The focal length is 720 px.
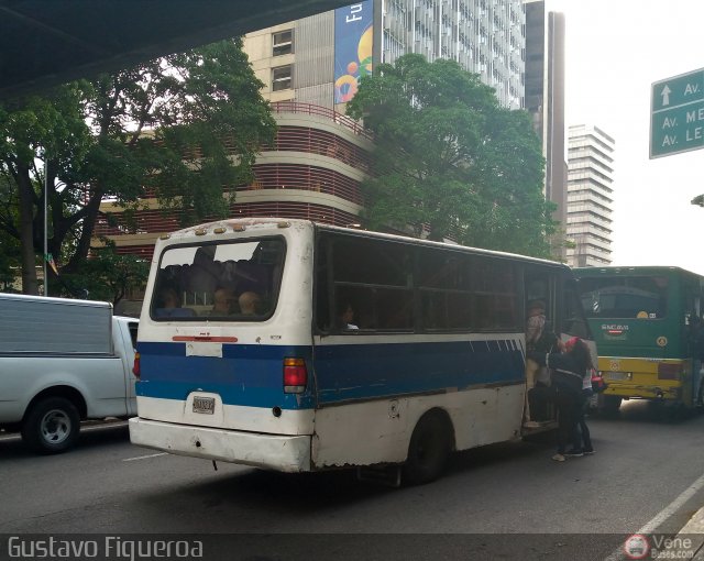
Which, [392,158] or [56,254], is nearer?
[56,254]

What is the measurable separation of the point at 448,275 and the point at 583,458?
3438 mm

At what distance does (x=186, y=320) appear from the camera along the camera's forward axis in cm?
723

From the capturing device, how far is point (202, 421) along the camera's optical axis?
6.90 m

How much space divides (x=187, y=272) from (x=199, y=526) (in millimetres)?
2607

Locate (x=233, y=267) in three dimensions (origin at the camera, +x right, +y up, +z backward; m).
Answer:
(-1.16, 0.12, -7.06)

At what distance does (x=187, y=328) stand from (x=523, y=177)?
1279 inches

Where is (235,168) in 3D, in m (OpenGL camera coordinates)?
(-4.37, 4.20, -27.05)

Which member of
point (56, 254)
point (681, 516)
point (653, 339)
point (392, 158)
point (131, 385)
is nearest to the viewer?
point (681, 516)

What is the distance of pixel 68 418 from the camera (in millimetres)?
9984

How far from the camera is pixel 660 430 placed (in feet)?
41.5

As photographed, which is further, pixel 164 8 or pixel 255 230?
pixel 255 230

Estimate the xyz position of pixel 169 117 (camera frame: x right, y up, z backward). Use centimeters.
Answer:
(-672, 603, -2650)

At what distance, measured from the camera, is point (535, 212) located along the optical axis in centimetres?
3709

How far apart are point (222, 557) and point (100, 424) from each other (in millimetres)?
8693

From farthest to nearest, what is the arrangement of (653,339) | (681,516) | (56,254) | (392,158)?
(392,158), (56,254), (653,339), (681,516)

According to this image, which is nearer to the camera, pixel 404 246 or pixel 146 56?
pixel 146 56

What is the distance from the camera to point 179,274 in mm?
7570

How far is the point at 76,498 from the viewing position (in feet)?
23.3

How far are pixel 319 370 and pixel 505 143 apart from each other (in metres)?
32.6

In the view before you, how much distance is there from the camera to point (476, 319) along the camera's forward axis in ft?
28.8

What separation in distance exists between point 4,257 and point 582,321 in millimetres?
22360

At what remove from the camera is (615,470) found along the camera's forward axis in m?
8.89
